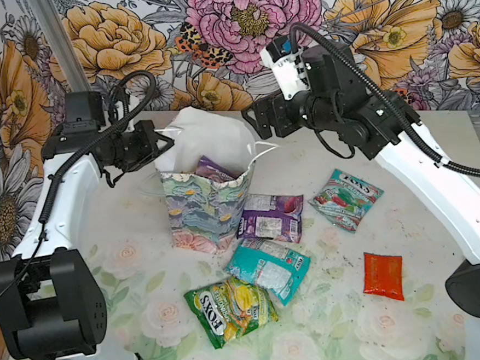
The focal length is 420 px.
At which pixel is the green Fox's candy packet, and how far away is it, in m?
(234, 303), 0.845 m
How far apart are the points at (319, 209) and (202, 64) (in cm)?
50.7
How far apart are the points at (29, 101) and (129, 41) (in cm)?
28.3
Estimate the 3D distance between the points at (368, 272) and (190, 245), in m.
0.406
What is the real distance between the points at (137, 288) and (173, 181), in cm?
29.5
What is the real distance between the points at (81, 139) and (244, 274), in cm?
43.8
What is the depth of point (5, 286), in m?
0.434
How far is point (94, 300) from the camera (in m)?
0.481
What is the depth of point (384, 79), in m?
1.192
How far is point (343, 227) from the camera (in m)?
0.982
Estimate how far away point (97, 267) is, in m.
0.934
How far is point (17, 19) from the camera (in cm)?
91.2
